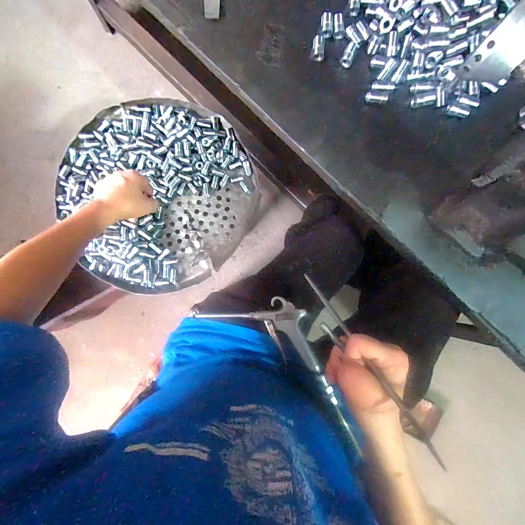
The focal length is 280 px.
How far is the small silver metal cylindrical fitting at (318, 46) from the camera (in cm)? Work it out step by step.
Endpoints: (319, 34), (317, 61)
True size ≈ 3.7 cm
Apparent size = √((319 − 317)² + (61 − 34)²) = 27 px
Distance = focal length × true size / apparent size = 280 × 3.7 / 27 = 38.4 cm
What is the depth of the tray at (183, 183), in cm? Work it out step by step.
Endpoints: (54, 195), (260, 195)
True size ≈ 40.7 cm
Apparent size = 260 − 54 = 206 px
Distance = focal length × true size / apparent size = 280 × 40.7 / 206 = 55.3 cm
